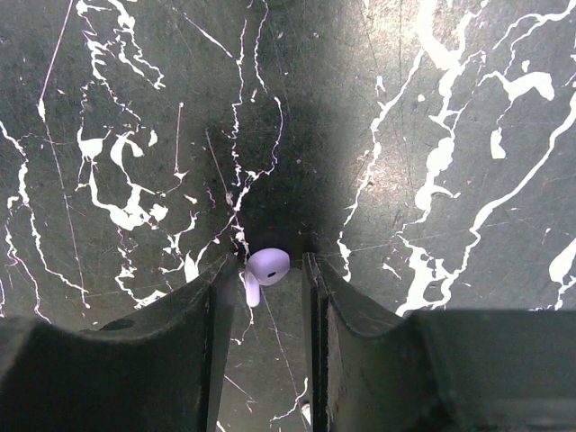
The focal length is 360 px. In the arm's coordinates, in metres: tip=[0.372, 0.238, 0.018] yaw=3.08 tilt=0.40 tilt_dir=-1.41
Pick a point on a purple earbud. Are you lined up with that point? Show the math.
Purple earbud: pixel (268, 265)
Going straight down, the gripper lands at: (269, 259)
Gap right in the picture ≈ 0.000 m
Gap up in the picture ≈ -0.001 m
Picture right, in the arm's axes = (cos(yaw), sin(yaw)) = (cos(3.08), sin(3.08)) = (-0.998, 0.062)
Picture up, in the arm's axes = (-sin(yaw), cos(yaw)) = (-0.062, -0.998)
Move = gap right × picture right + gap up × picture up = 0.000 × (-0.998, 0.062) + (-0.001) × (-0.062, -0.998) = (0.000, 0.001) m
Goal = tip + move = (0.372, 0.238) + (0.000, 0.001) = (0.372, 0.239) m
Length of the move = √(0.000² + 0.001²) = 0.001 m
Lined up (within 0.02 m)? 0.001 < 0.02, so yes
